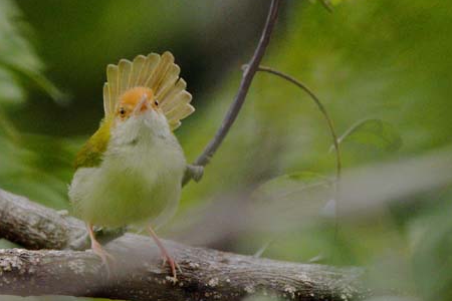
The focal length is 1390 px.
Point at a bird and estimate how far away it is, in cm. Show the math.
Position in the image: (135, 153)
Edges: (108, 271), (155, 54)
Size in the image = √((155 - 108)² + (271 - 54)²) = 222 px
True size ≈ 9.4 cm
Depth = focal length · true size / size in the image = 1390 · 9.4 / 222 = 58.9 cm
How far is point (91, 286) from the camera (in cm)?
55.2
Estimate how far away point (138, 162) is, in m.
0.584
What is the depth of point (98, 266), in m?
0.561
